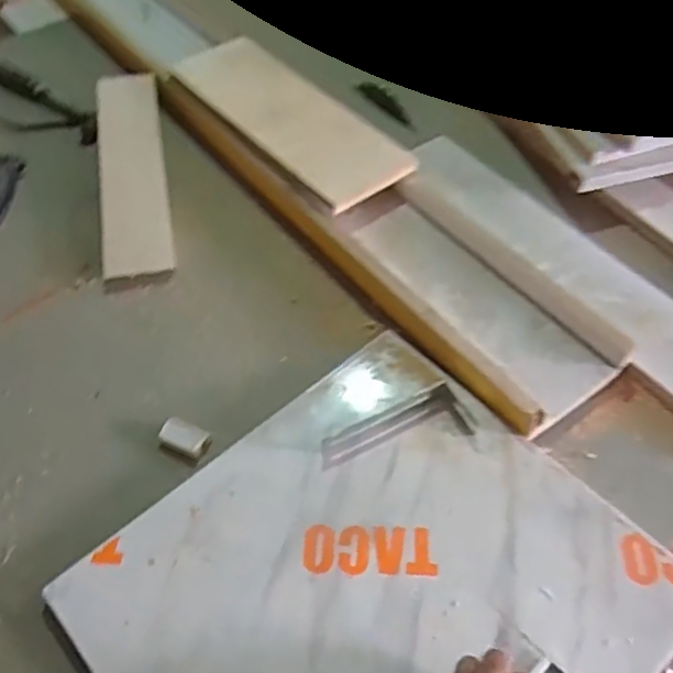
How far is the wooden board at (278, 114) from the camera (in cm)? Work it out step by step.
Edge pixels: (212, 47), (382, 190)
True size ~ 30.1 cm
Apparent size = sqrt((382 - 212)**2 + (190 - 47)**2) = 222 px
Focal length ~ 690 px
Distance = focal length * true size / apparent size = 690 * 30.1 / 222 = 93.6 cm
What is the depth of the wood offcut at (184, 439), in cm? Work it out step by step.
Edge pixels: (160, 428), (206, 449)
True size ~ 5.0 cm
Apparent size = sqrt((206 - 160)**2 + (449 - 428)**2) = 51 px
Distance = focal length * true size / apparent size = 690 * 5.0 / 51 = 67.6 cm
